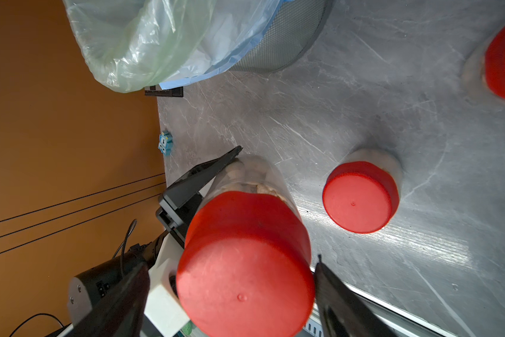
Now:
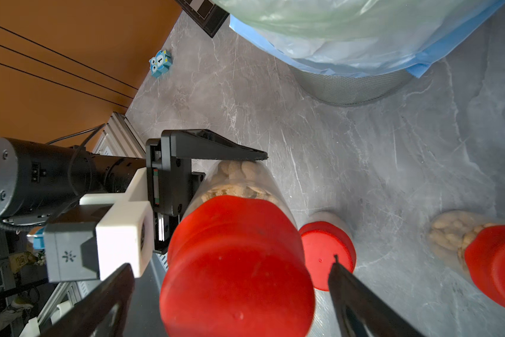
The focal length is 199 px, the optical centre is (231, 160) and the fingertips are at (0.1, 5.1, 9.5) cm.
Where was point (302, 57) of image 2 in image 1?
[209, 67]
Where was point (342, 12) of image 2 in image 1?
[169, 35]
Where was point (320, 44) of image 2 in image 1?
[201, 53]
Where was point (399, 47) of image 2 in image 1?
out of view
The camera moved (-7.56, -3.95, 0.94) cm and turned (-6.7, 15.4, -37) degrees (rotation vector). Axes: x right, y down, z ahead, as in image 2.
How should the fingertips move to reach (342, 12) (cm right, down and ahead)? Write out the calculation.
Same point in image 1: (169, 35)
Lens distortion: small
With the camera's turn undone = (169, 35) rotated by (6.7, -15.4, 37) degrees = (215, -42)
Parallax in x = 215 - 342 = -127 px
Pixels from centre = 215 - 231 = -16 px
Depth = (focal length * move right - pixels from centre * move ahead) / parallax = (199 * (-7.56) - (-16) * 0.94) / (-127) = (-1504.44 - (-15.04)) / (-127) = -1489.4 / (-127) = 11.7 cm
Right of the camera: about 6.6 cm
Down from the camera: about -8.1 cm
From the fingertips = (right, down, depth) - fingertips = (6.6, -8.1, 11.7) - (0.1, 5.1, 9.5) = (6.5, -13.2, 2.2) cm
Between the fingers? no
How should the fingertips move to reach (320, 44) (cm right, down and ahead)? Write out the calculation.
Same point in image 1: (201, 53)
Lens distortion: small
With the camera's turn undone = (201, 53) rotated by (6.7, -15.4, 37) degrees = (231, 5)
Parallax in x = 231 - 320 = -89 px
Pixels from centre = 231 - 231 = 0 px
Depth = (focal length * move right - pixels from centre * move ahead) / parallax = (199 * (-7.56) - 0 * 0.94) / (-89) = (-1504.44 - 0) / (-89) = -1504.44 / (-89) = 16.9 cm
Right of the camera: about 7.6 cm
Down from the camera: about -9.2 cm
From the fingertips = (right, down, depth) - fingertips = (7.6, -9.2, 16.9) - (0.1, 5.1, 9.5) = (7.5, -14.3, 7.4) cm
Between the fingers? no
